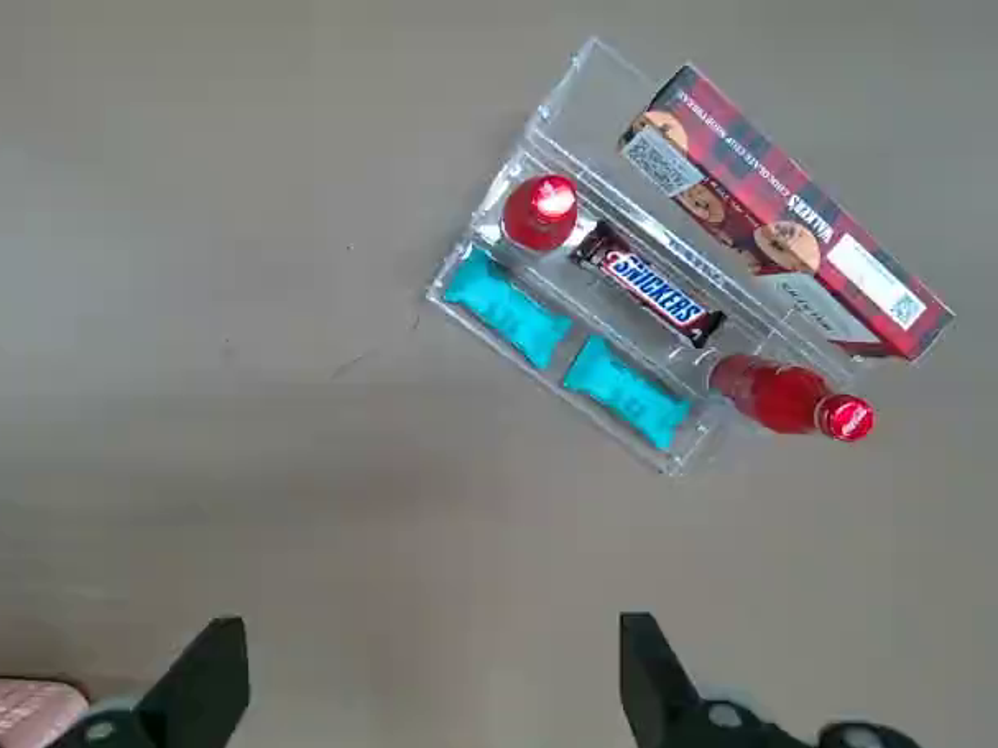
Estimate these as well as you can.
Projected onto the approach axis, the distance from the fingertips to the bottle at (788, 398) comes to twenty-nine centimetres.
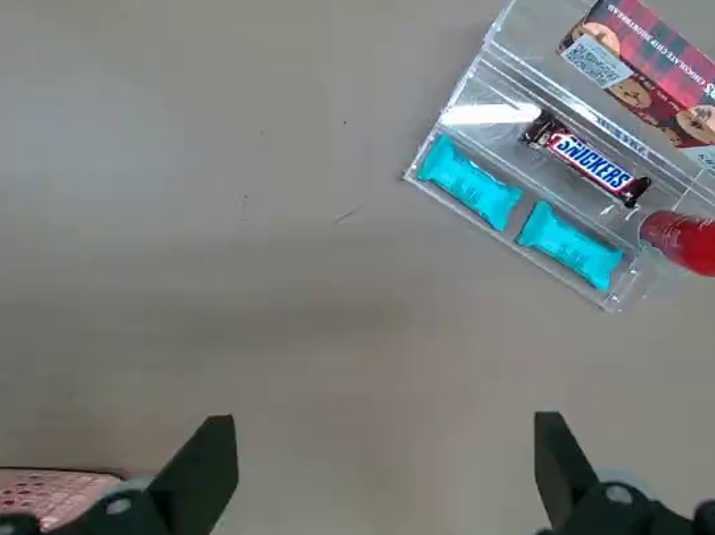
Projected onto the approach axis, the distance from the fingertips to the red box at (623, 48) comes to twenty-six centimetres.
